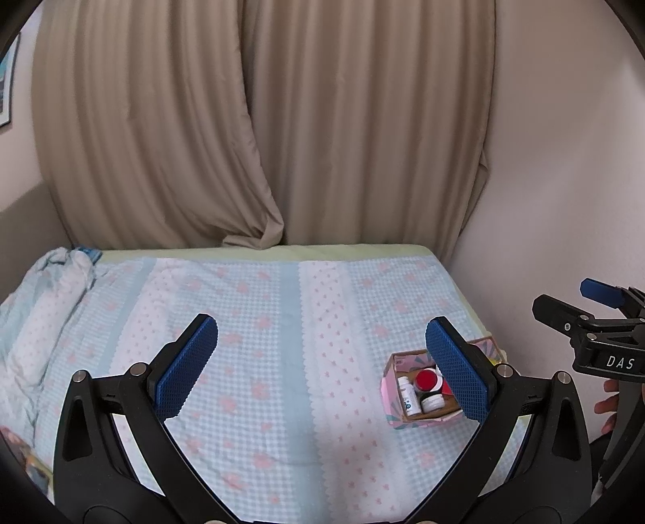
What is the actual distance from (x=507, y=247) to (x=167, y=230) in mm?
1366

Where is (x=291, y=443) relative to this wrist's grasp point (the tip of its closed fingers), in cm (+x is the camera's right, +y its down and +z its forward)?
(-6.9, 41.3, 31.8)

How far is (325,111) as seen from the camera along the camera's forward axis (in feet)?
2.428

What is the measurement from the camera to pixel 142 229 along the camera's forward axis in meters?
0.842

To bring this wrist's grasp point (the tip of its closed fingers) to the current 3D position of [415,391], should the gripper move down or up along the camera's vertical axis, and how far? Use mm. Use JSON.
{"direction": "down", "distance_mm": 297}

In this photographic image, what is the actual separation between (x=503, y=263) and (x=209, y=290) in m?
1.123

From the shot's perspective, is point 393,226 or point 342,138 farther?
point 393,226

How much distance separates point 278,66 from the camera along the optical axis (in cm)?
61.0

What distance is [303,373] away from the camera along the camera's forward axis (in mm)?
609

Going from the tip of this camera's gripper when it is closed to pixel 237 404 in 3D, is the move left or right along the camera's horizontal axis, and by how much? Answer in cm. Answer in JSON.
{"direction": "left", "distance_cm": 21.1}

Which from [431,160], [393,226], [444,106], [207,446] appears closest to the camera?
[207,446]

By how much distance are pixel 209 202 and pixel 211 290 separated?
0.316 m

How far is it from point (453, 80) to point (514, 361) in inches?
42.67

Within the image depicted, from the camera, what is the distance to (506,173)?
0.775m

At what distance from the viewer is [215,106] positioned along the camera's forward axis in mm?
603

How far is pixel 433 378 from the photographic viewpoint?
0.493m

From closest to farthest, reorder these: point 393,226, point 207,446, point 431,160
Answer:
point 207,446 → point 431,160 → point 393,226

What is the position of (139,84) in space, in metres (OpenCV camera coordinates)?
(-0.602, -0.551, 0.511)

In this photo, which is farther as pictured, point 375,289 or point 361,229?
point 361,229

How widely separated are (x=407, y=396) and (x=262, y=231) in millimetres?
750

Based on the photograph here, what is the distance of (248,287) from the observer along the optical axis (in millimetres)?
840

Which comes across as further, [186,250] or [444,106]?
[186,250]

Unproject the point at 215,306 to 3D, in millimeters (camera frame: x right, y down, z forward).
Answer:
(-355, 183, 764)

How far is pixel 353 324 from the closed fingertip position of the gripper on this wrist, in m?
0.653

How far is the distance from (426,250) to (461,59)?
2.849ft

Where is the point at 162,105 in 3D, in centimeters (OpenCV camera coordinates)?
(-49.3, -45.2, 55.7)

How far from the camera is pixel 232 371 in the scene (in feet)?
1.941
